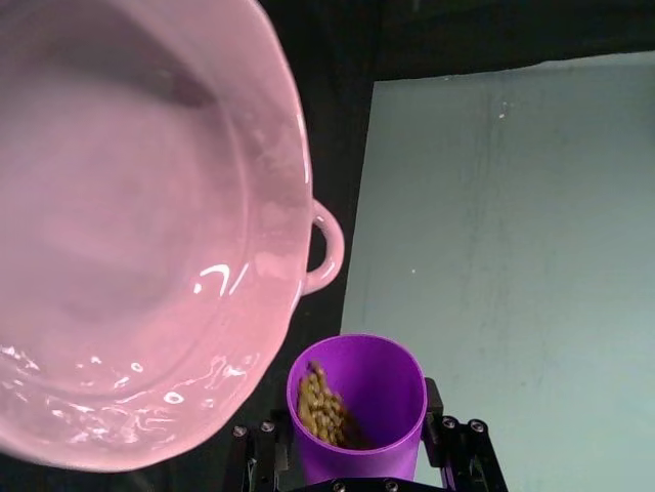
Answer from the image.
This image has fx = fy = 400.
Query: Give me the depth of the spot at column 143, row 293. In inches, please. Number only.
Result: 7.1
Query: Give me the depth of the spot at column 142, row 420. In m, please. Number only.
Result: 0.143
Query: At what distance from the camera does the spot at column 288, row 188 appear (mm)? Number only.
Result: 221
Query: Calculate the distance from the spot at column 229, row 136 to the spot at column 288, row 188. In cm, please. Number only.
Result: 4.1
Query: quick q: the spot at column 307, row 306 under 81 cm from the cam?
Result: yes
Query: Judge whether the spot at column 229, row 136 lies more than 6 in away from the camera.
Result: yes
